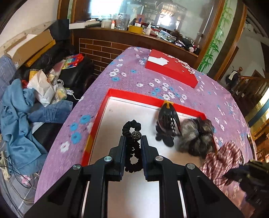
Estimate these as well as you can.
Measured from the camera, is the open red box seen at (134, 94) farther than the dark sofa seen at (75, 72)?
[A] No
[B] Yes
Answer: A
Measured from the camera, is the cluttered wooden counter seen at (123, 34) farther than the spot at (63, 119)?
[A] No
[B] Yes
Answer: B
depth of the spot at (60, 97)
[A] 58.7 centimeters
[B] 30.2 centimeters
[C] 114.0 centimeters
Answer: A
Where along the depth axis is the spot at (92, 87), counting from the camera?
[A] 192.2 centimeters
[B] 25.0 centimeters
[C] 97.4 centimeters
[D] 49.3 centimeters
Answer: B
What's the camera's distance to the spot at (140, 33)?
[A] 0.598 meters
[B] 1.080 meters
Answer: A
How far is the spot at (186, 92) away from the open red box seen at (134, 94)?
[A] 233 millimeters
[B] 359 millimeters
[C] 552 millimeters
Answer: A
